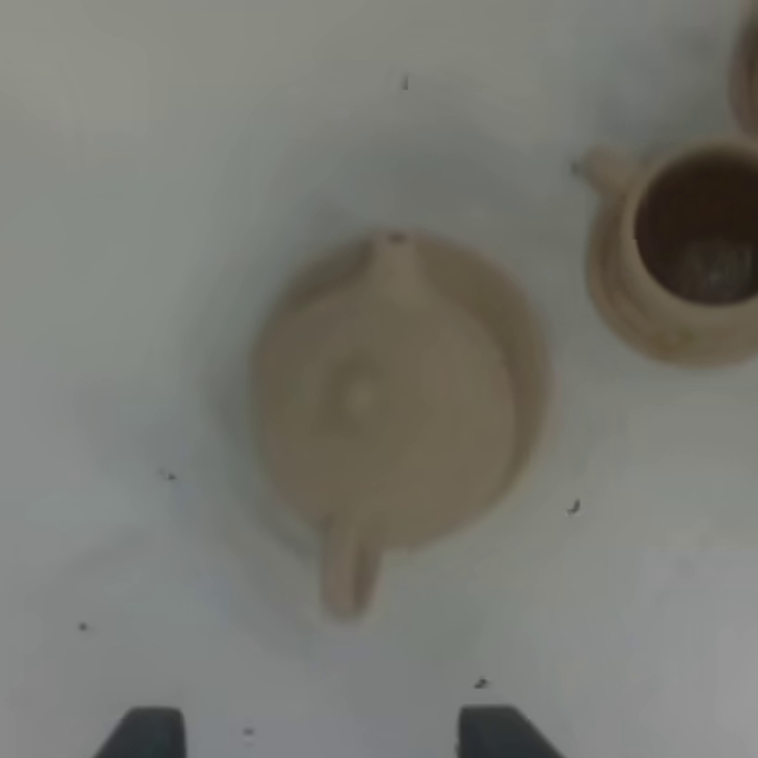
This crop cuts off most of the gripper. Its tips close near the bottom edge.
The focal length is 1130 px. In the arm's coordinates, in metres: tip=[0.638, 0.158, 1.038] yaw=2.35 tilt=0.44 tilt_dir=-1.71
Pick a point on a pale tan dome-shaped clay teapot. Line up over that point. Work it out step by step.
Pale tan dome-shaped clay teapot: at (390, 422)
Spot straight below the gripper: (528, 493)
Offset right in the picture ≈ -0.039 m
Offset up in the picture ≈ 0.027 m
Picture right, in the arm's axes = (cos(yaw), sin(yaw)) = (cos(2.35), sin(2.35)) = (-0.703, 0.711)
Picture up, in the arm's axes = (-sin(yaw), cos(yaw)) = (-0.711, -0.703)
Move = offset right × picture right + offset up × picture up = -0.039 × (-0.703, 0.711) + 0.027 × (-0.711, -0.703) = (0.008, -0.047) m
Goal = tip + move = (0.638, 0.158) + (0.008, -0.047) = (0.646, 0.111) m
Distance to move = √(0.008² + (-0.047)²) = 0.048 m
Lined up before moving (within 0.02 m)? 0.048 ≥ 0.02, so no
